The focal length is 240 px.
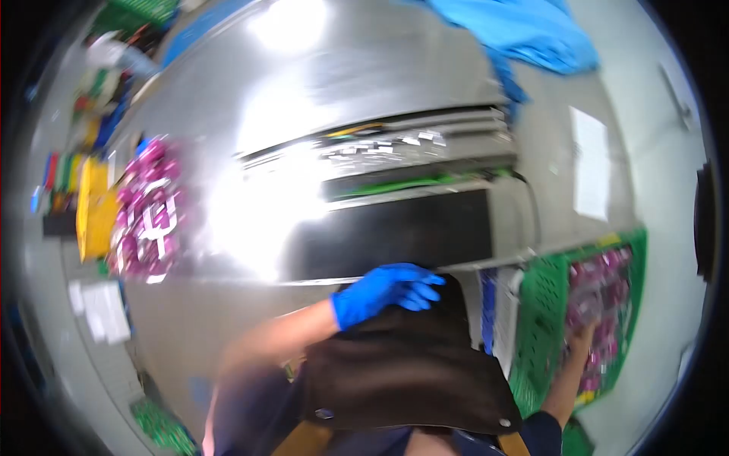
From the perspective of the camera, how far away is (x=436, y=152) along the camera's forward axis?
1.053ft

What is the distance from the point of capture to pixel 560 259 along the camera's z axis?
0.366 metres

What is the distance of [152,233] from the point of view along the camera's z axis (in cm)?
58.1

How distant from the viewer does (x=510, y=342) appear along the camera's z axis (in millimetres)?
652

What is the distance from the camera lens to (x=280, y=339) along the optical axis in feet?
0.968

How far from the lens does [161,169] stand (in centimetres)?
59.0

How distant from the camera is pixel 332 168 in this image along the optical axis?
0.371m

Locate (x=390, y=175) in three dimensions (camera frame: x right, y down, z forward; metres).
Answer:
(0.053, -0.073, 0.356)

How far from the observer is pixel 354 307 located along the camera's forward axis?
0.314 metres

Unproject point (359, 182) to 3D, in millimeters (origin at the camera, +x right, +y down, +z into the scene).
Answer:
(5, -65, 374)

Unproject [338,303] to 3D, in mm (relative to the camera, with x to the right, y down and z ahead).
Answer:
(-25, 112, 312)

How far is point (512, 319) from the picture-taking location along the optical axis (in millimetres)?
651
